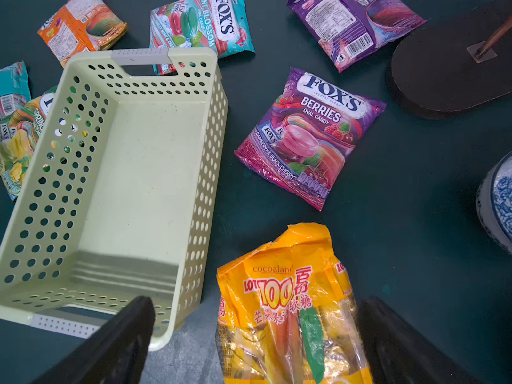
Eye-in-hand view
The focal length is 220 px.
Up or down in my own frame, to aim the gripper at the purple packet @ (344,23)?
In the end effector's frame, the vertical direction toward the purple packet @ (344,23) is up.
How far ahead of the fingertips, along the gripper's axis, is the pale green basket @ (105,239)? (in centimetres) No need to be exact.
The remaining forward travel before the fingers are even with the pale green basket is 18 cm.
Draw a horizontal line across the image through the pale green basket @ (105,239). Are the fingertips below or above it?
The fingertips appear below the pale green basket @ (105,239) in the image.
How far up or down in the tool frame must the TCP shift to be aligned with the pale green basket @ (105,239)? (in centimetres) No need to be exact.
The up/down move of the end effector in its own frame that lines it up with the pale green basket @ (105,239) is 11 cm down.
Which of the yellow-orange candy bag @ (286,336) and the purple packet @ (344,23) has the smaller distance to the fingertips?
The hand is nearer to either the yellow-orange candy bag or the purple packet @ (344,23), and that one is the yellow-orange candy bag.
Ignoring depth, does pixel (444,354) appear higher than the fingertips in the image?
No.
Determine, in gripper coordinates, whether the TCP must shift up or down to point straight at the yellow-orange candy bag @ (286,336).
In the gripper's frame, pointing straight at the yellow-orange candy bag @ (286,336) requires the gripper to move down.
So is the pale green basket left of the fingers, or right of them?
Measured against the claw, the pale green basket lies left.
